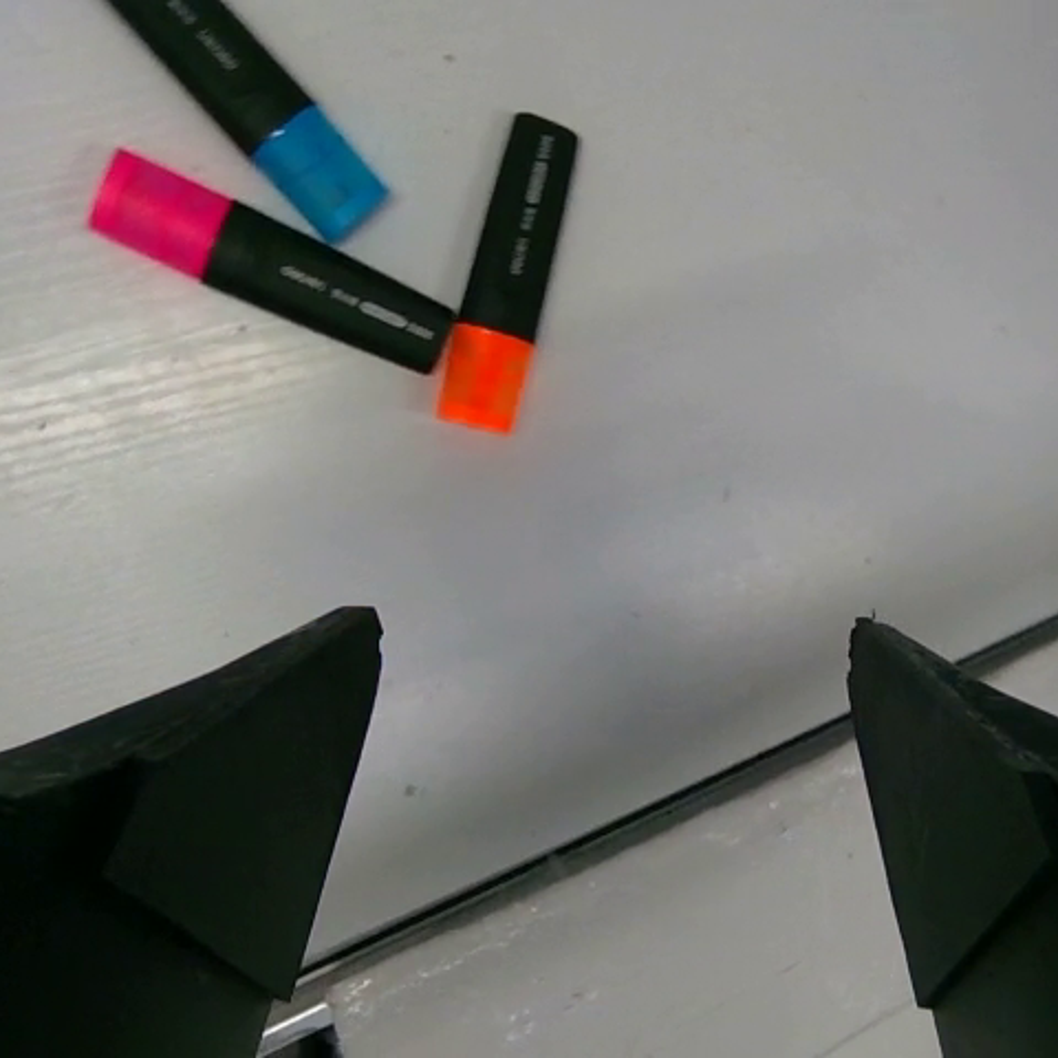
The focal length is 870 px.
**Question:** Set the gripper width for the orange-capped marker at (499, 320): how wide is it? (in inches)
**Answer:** It's about 1.0in across.

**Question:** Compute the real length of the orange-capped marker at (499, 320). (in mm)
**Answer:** Approximately 102mm.

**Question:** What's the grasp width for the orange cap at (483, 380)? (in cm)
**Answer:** It's about 2.5cm across.

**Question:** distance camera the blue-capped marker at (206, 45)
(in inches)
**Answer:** It's 9.6in away.

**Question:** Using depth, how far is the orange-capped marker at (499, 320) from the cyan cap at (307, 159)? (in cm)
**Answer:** Roughly 7.3cm in a straight line.

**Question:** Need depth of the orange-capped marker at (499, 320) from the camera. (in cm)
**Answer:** I'd say 28.3cm.

